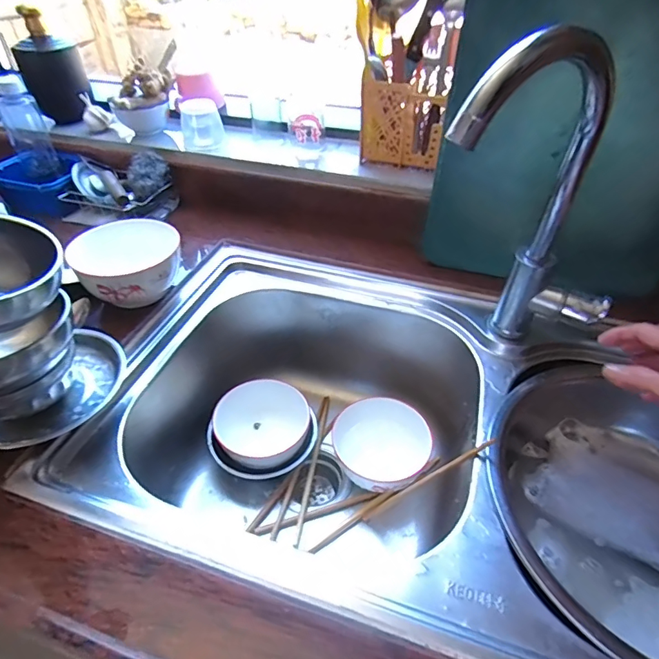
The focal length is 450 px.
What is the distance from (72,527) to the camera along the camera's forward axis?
36.2 cm

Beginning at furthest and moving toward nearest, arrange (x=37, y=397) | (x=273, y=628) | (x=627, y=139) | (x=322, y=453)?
1. (x=322, y=453)
2. (x=627, y=139)
3. (x=37, y=397)
4. (x=273, y=628)

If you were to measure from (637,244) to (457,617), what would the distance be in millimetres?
480

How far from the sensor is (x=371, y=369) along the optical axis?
0.696 metres

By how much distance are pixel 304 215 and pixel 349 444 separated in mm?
352

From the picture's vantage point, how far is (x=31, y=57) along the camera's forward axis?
0.767 metres

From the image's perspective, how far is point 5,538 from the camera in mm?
350

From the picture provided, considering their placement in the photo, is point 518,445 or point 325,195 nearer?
point 518,445

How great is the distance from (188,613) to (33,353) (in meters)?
0.257

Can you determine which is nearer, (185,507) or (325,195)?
(185,507)

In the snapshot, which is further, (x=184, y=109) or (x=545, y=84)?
(x=184, y=109)

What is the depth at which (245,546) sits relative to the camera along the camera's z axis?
0.541m

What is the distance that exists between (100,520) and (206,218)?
0.505 metres

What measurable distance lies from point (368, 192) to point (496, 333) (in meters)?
0.273

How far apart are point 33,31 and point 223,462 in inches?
30.19

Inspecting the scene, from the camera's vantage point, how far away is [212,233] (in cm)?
71.8

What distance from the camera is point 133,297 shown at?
1.738 ft

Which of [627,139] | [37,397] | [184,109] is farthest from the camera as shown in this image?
[184,109]

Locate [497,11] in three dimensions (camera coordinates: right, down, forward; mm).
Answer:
(182, -344, 492)

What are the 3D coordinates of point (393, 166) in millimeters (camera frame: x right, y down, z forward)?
(97, -250, 694)

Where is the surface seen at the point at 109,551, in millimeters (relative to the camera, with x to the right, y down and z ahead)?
(-167, 169, 345)

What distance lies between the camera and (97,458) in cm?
44.7

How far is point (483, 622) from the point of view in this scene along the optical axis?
0.335 meters
